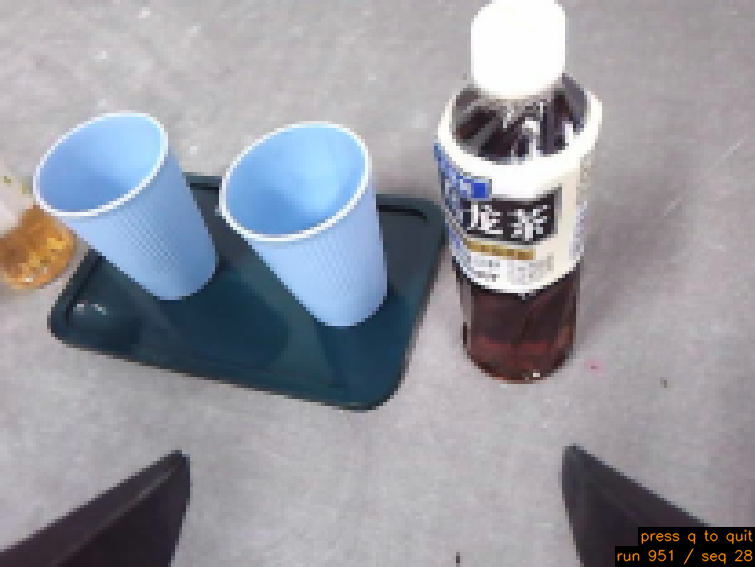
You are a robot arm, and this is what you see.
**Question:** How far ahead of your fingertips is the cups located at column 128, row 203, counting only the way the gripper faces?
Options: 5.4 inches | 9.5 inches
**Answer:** 9.5 inches

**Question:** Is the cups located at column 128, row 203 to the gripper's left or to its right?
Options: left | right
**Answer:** left

